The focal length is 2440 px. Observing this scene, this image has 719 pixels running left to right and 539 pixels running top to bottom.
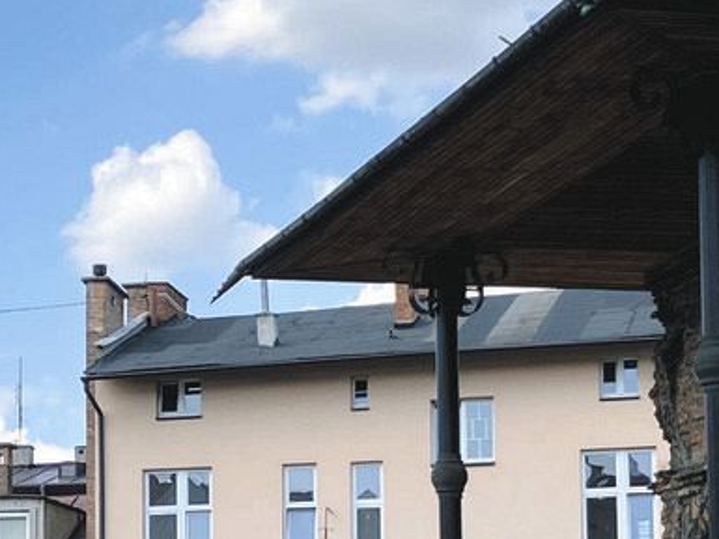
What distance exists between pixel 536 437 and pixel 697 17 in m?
29.2

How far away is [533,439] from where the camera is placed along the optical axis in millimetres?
43252

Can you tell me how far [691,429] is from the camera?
20.2 meters

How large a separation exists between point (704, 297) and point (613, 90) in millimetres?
1725

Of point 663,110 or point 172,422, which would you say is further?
point 172,422

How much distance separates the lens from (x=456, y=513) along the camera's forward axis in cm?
2092

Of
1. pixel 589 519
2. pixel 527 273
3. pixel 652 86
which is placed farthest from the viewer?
pixel 589 519

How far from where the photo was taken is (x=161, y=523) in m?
45.3

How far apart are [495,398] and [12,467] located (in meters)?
16.4

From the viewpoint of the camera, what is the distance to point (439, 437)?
69.5 feet

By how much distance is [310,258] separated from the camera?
69.0 feet

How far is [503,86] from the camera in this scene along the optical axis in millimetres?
15892

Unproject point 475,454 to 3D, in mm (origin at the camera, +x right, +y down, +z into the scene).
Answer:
(2078, 3317, 43583)

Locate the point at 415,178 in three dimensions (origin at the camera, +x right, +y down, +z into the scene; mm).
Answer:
(422, -685, 18354)

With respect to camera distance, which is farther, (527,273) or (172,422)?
(172,422)

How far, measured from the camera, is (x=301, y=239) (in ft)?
66.5

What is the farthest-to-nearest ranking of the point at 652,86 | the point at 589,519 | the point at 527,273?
the point at 589,519
the point at 527,273
the point at 652,86

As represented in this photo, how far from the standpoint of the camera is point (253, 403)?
1775 inches

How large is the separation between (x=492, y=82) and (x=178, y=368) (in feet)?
96.8

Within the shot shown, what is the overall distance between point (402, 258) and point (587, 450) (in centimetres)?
2209

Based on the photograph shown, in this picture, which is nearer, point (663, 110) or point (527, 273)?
point (663, 110)

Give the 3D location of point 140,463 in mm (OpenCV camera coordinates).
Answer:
(-4085, 3633, 45564)

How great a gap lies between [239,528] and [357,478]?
2.40 metres
